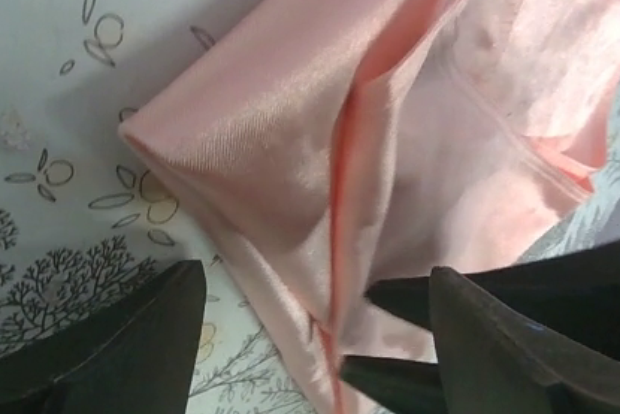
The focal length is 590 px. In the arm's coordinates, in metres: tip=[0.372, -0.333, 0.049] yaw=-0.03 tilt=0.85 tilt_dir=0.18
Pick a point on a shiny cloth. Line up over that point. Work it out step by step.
Shiny cloth: pixel (312, 156)
Spot straight below the gripper: (275, 251)
Error right in the picture ≈ 0.010 m
Error up in the picture ≈ 0.027 m
Picture right, in the arm's axes = (cos(yaw), sin(yaw)) = (cos(-0.03), sin(-0.03)) = (1.000, -0.030)
Picture up, in the arm's axes = (-sin(yaw), cos(yaw)) = (0.030, 1.000)
Move = error right × picture right + error up × picture up = 0.010 × (1.000, -0.030) + 0.027 × (0.030, 1.000) = (0.011, 0.027) m
New position = tip + move = (0.372, -0.333) + (0.011, 0.027) = (0.383, -0.306) m
Distance to move = √(0.011² + 0.027²) = 0.029 m
Lined up to begin with (within 0.02 m)? 0.029 ≥ 0.02, so no
